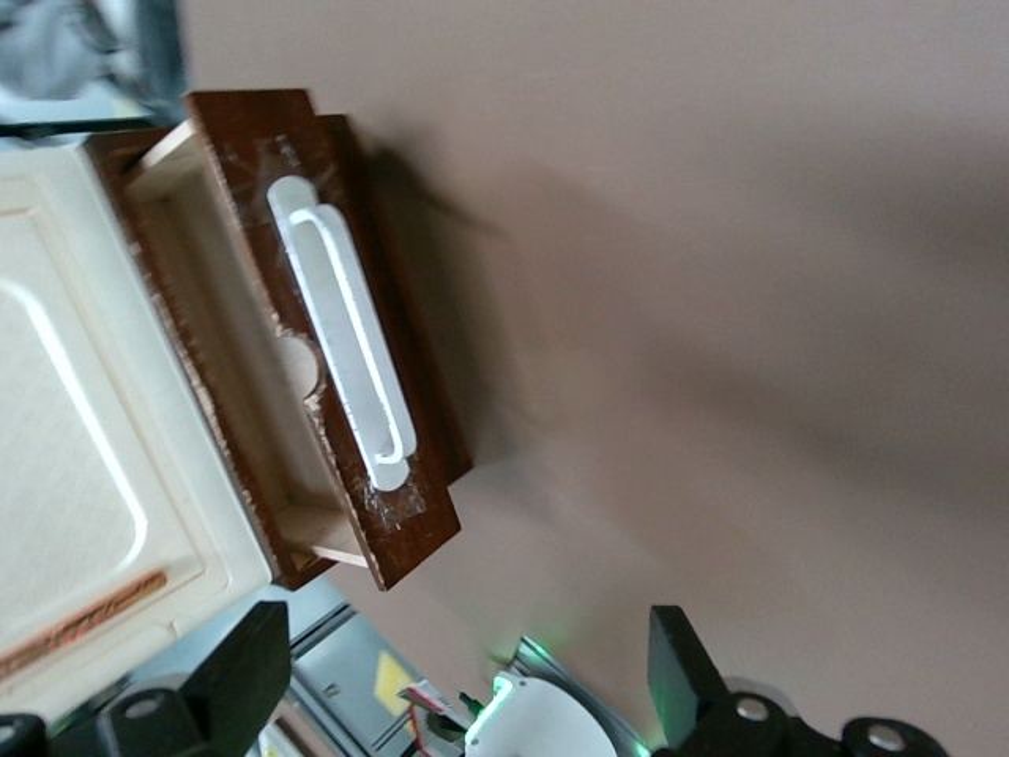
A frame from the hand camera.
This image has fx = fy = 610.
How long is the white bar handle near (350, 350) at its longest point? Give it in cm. That's around 21.0 centimeters.
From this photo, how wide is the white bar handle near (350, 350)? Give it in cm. I'd put it at 3.9 centimeters.
